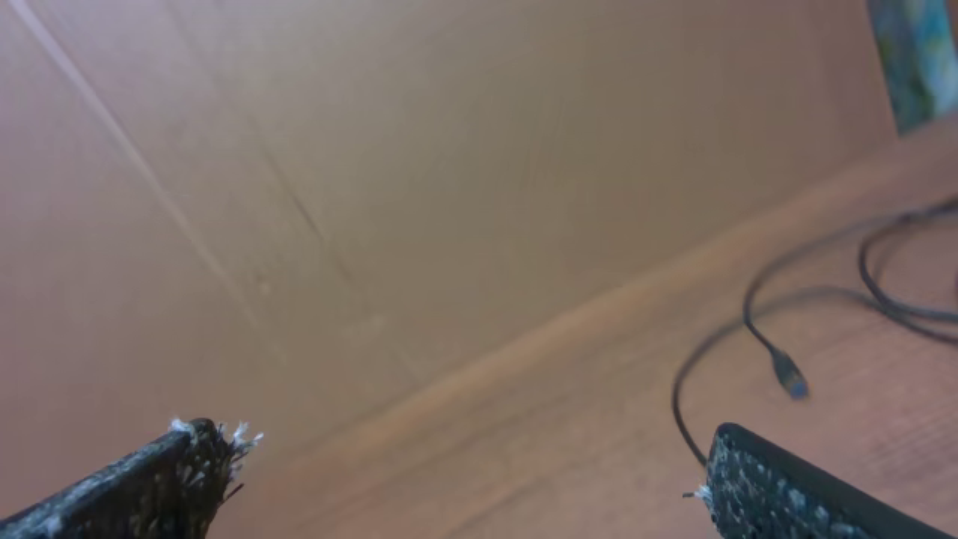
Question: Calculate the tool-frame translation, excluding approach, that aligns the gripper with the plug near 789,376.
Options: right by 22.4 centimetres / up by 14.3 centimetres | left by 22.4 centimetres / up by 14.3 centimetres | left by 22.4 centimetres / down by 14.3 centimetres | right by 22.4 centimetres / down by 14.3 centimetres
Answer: right by 22.4 centimetres / down by 14.3 centimetres

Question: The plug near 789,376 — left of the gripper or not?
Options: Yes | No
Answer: No

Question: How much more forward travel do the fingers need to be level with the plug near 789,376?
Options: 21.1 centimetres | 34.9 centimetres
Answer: 21.1 centimetres

